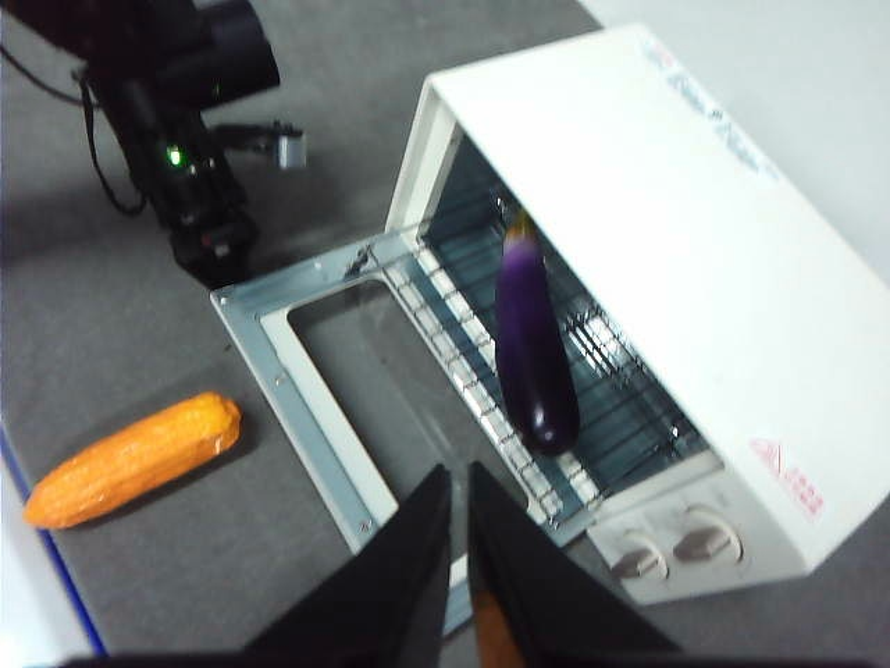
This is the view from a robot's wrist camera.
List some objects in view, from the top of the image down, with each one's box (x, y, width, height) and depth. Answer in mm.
- white toaster oven: [211, 26, 679, 577]; 360 mm
- purple eggplant: [495, 210, 85, 245]; 419 mm
- orange carrot: [24, 392, 217, 137]; 408 mm

